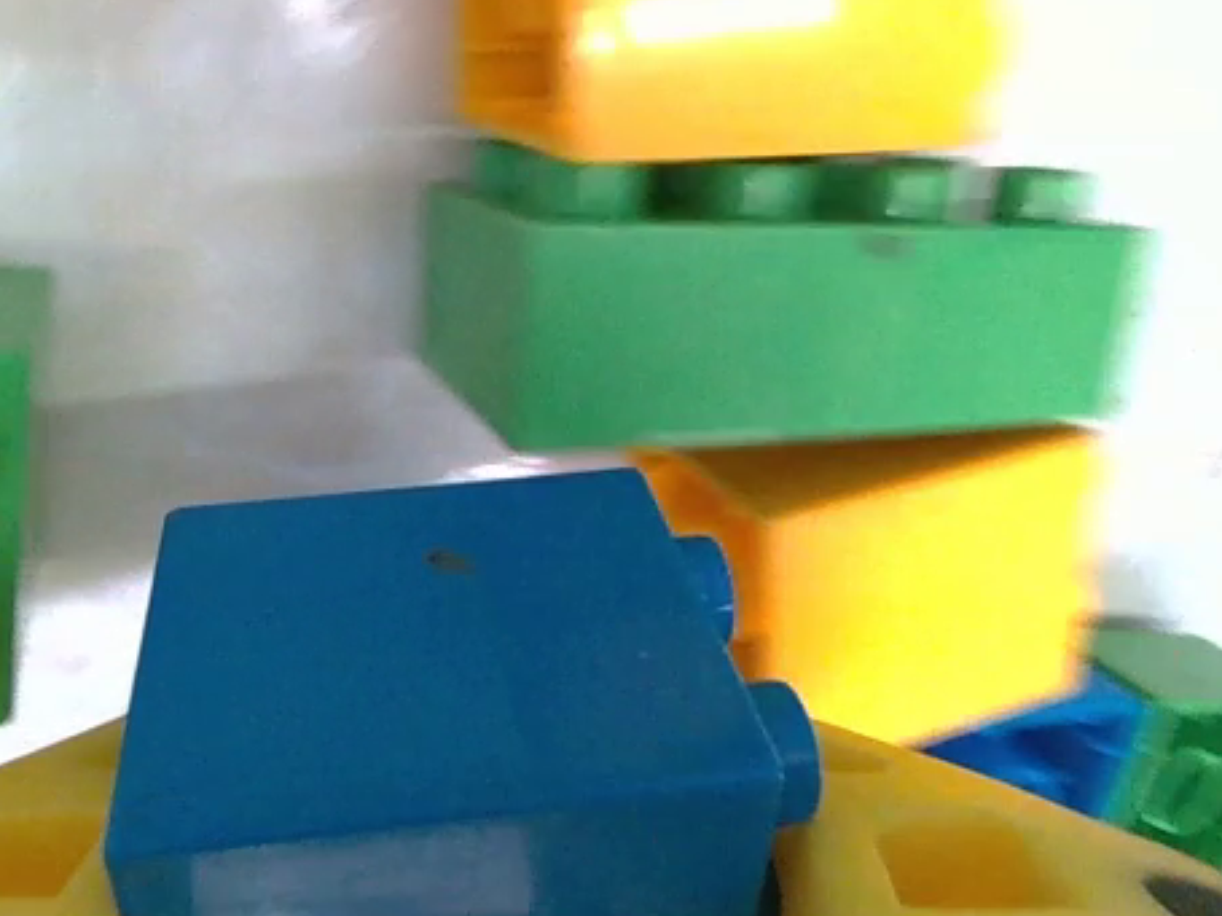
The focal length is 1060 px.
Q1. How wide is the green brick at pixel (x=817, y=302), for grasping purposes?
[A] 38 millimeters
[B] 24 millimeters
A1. [B] 24 millimeters

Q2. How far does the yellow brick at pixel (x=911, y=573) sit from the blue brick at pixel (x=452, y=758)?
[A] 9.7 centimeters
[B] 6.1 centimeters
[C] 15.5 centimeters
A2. [B] 6.1 centimeters

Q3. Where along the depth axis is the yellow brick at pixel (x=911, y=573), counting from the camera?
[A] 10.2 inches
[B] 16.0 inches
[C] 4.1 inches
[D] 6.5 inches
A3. [C] 4.1 inches

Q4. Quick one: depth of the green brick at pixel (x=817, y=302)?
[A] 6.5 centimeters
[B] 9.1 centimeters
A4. [B] 9.1 centimeters

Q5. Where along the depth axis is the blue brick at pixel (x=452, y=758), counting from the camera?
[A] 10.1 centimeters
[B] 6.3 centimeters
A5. [B] 6.3 centimeters

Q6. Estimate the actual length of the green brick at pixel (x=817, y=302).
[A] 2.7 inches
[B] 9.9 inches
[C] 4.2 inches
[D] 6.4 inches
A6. [A] 2.7 inches

